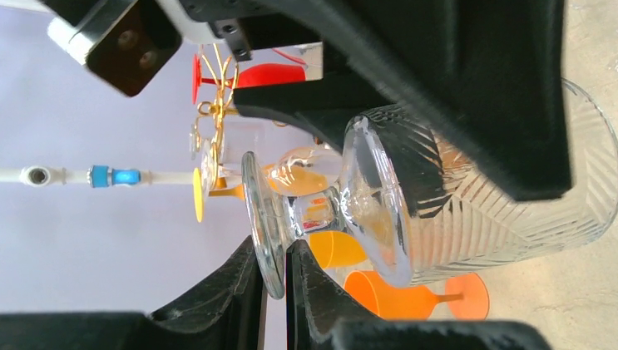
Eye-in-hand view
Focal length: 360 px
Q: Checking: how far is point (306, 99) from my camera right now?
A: 18.1 centimetres
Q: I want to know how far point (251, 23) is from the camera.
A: 16.4 centimetres
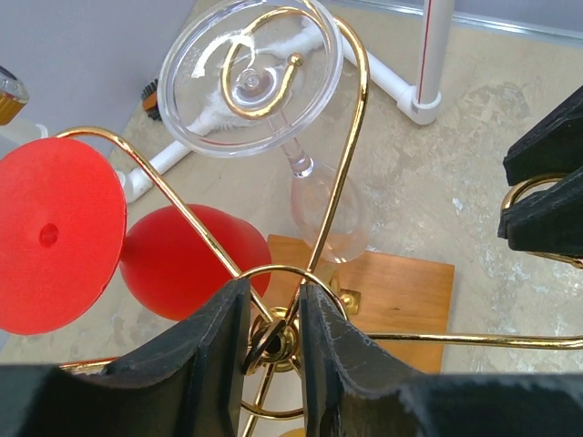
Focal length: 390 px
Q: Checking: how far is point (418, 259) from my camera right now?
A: 43.7 centimetres
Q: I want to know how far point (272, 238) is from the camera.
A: 48.7 centimetres
